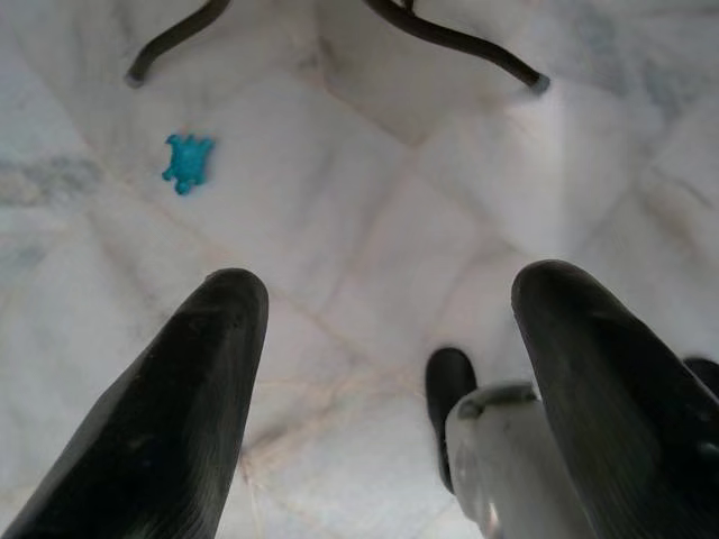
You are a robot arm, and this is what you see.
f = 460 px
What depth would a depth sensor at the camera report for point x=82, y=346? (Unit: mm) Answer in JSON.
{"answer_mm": 680}
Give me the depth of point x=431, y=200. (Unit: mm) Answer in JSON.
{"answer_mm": 648}
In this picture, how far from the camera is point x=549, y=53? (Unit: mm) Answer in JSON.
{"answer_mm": 658}
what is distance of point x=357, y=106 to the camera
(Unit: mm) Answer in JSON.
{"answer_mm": 671}
